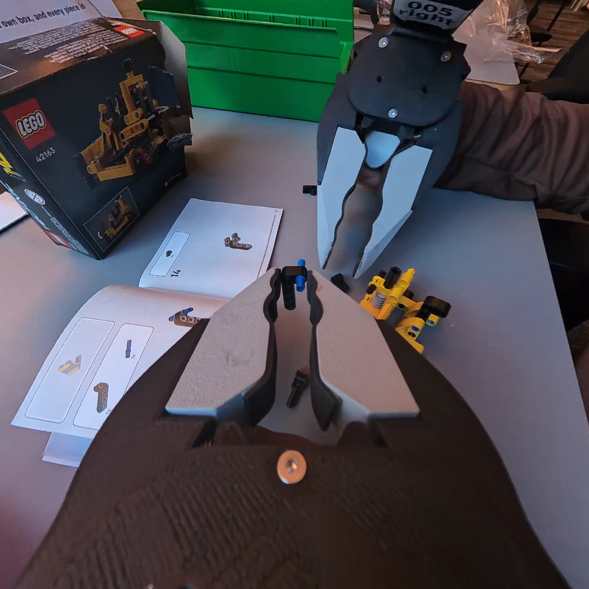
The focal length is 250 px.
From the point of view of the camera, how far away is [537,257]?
23.8 centimetres

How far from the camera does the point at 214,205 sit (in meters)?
0.264

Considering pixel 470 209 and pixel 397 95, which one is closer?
pixel 397 95

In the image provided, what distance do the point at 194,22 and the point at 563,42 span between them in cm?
432.5

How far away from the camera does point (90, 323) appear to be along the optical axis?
147 millimetres

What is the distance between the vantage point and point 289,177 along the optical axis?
11.75 inches

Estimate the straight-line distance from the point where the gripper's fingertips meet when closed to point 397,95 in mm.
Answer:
135

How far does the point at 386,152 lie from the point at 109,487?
23.1 centimetres

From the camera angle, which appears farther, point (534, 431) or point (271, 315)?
point (534, 431)

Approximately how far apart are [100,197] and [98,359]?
13.7cm

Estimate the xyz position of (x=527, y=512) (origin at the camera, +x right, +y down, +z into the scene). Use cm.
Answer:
(12.7, 11.8, 13.4)

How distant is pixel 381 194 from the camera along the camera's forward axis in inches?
7.15

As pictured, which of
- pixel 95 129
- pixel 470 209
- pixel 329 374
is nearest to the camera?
pixel 329 374

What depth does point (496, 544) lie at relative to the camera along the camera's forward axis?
41 millimetres

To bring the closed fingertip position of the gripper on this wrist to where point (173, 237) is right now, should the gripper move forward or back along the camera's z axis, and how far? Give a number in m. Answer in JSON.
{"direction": "forward", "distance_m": 0.082}

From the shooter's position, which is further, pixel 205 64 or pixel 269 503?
pixel 205 64

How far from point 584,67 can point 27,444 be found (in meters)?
1.477

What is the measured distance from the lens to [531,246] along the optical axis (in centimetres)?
24.5

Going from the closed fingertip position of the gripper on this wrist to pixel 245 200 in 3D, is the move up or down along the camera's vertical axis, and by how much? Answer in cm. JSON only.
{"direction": "up", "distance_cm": 8.9}

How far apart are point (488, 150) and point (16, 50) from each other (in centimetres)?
38.0

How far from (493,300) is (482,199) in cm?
14.7

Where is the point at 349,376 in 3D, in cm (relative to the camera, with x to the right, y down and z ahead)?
(1.6, 2.4, 7.3)

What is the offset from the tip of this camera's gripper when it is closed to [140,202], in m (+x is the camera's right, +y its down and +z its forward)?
(-0.150, -0.075, 0.089)

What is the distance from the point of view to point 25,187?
15.8 cm

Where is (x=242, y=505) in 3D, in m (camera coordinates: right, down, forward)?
(-0.009, 0.038, 0.045)

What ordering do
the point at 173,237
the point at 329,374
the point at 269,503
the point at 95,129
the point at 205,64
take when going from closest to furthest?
the point at 269,503, the point at 329,374, the point at 95,129, the point at 173,237, the point at 205,64

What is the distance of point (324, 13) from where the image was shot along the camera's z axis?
0.414m
